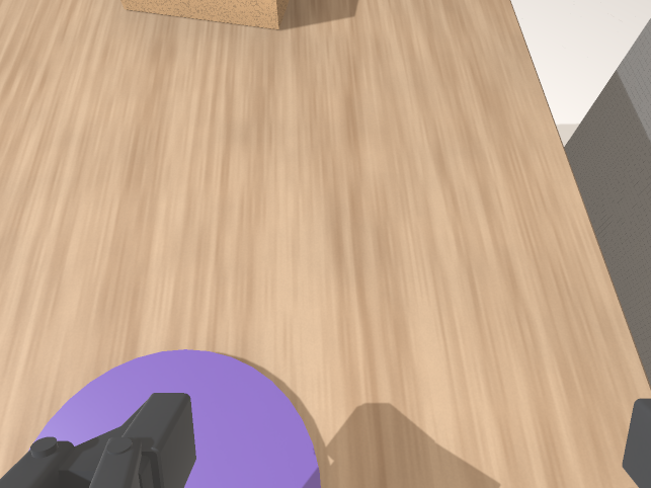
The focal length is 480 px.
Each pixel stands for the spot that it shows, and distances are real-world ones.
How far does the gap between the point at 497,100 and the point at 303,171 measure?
0.349ft

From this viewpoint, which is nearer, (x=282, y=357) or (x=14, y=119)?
(x=282, y=357)

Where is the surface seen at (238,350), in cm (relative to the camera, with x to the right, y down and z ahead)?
(-3.2, 4.0, 17.6)

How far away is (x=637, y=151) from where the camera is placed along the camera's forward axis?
2.184 ft

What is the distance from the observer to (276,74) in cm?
24.7

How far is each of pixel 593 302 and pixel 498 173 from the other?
2.70 inches

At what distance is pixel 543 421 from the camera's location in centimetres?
16.4

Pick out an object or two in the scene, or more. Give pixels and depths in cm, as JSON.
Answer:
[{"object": "coaster", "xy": [232, 438], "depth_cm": 15.7}]

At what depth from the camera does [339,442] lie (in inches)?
6.32

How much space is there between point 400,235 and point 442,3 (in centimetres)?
15.9

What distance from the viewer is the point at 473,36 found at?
26.3 centimetres

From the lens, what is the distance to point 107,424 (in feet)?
0.523

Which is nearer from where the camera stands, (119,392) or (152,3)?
(119,392)

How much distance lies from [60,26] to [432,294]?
0.246 meters

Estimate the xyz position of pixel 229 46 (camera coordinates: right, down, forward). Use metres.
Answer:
(-0.052, -0.106, 0.258)

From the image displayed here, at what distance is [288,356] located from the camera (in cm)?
17.5

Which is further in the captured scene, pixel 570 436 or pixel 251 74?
pixel 251 74

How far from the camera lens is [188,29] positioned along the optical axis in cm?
26.4
